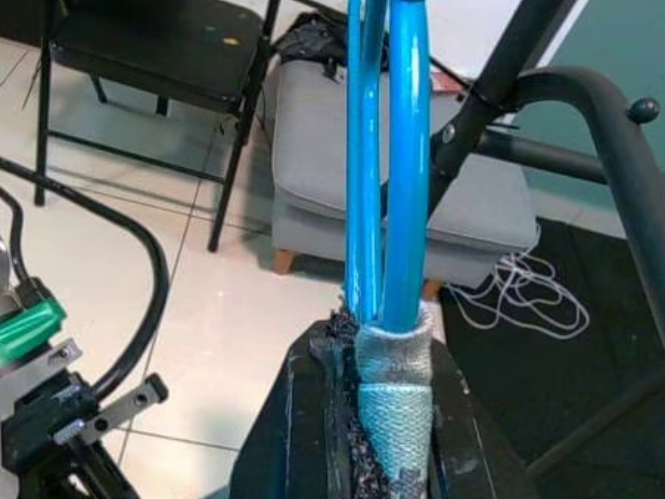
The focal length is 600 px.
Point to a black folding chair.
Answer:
[154, 28]

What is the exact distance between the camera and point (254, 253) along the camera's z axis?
4.367ft

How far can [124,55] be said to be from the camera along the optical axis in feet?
3.417

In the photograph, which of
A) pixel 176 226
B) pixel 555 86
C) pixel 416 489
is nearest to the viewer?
pixel 416 489

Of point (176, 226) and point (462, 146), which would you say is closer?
point (462, 146)

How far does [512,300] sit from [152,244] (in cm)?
125.2

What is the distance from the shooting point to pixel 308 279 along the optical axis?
4.365 feet

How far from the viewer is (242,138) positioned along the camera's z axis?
1.145 m

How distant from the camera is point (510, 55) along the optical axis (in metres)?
0.321

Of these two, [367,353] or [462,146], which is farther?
[462,146]

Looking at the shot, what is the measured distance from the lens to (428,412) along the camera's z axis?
7.6cm

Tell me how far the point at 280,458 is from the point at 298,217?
1.033 meters

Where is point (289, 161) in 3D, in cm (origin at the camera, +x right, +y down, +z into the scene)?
(-7.5, -15.2, 103.8)

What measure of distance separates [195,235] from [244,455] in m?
1.272

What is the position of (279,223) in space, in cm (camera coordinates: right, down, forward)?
(-10.1, -4.8, 112.3)

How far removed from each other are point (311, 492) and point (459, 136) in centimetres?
31.1

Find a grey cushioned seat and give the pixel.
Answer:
(328, 155)

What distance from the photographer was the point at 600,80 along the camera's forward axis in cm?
29.3

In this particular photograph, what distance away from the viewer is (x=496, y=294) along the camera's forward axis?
4.698ft
